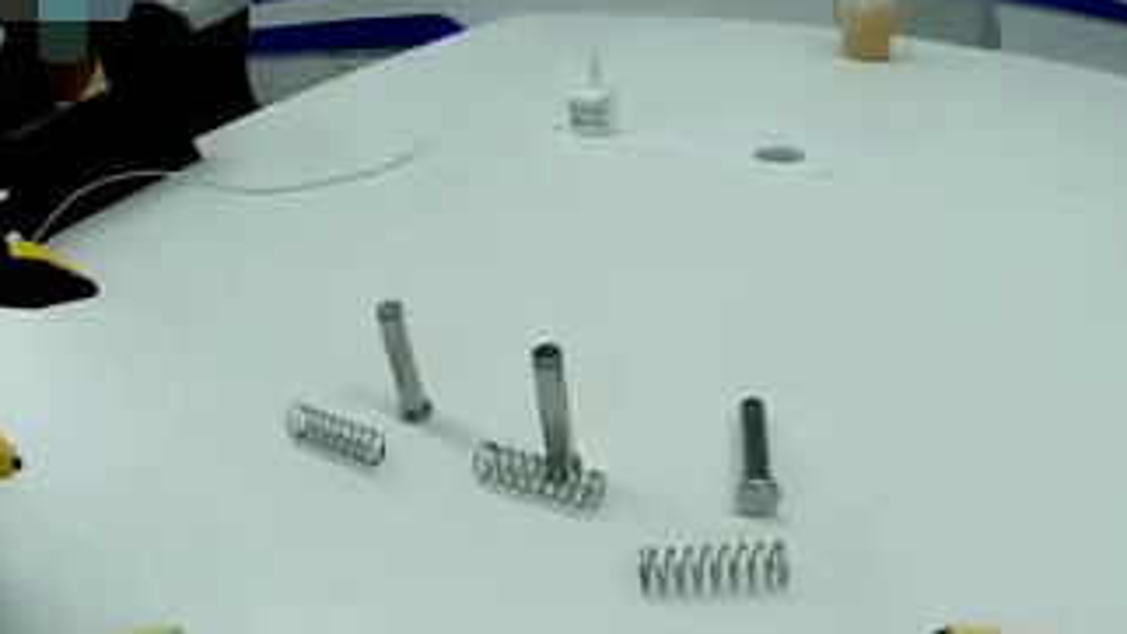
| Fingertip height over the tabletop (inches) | 3.7 |
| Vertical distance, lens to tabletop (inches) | 8.3 |
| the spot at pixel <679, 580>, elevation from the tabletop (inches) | 0.0 |
